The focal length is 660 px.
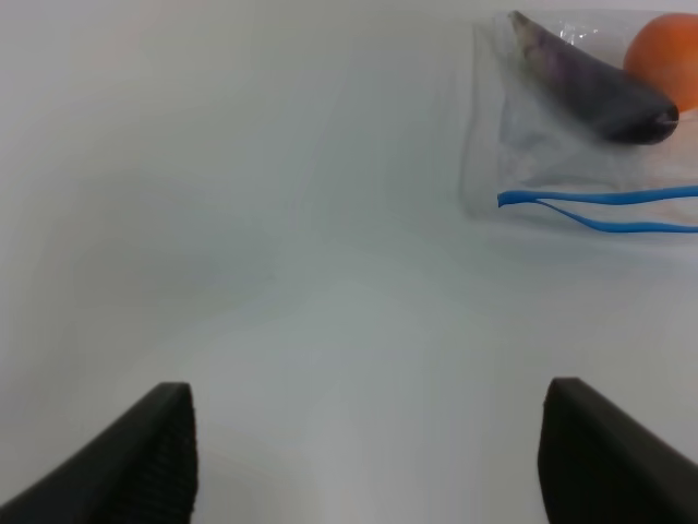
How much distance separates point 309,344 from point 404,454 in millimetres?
61

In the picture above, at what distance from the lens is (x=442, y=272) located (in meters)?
0.314

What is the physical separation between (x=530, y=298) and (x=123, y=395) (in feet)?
0.607

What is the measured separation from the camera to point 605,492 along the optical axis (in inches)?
3.51

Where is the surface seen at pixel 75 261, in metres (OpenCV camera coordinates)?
(-0.118, 0.001, 0.290)

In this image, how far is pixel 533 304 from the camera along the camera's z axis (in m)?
0.312

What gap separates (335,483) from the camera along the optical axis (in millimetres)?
262

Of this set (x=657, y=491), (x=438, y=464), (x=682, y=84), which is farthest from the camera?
(x=682, y=84)

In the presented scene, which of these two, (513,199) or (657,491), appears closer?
(657,491)

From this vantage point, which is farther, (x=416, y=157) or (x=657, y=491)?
(x=416, y=157)

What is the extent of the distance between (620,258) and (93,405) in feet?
0.825

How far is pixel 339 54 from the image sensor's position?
14.44 inches

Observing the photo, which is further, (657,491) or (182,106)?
(182,106)

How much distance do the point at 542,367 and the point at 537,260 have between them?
0.183ft

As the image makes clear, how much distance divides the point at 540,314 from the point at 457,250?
4.9 centimetres

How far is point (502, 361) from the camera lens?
29.5 cm

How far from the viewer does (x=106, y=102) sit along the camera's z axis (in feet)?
1.088

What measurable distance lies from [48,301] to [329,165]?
14.3 centimetres

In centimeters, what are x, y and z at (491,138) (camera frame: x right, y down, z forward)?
(7.7, -6.4, 35.5)

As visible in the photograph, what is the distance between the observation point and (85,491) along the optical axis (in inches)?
3.02

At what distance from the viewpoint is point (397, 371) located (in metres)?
0.287

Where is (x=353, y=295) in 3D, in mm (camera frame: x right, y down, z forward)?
(3, 17, 302)

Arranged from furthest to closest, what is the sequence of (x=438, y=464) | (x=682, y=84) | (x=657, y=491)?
(x=682, y=84)
(x=438, y=464)
(x=657, y=491)
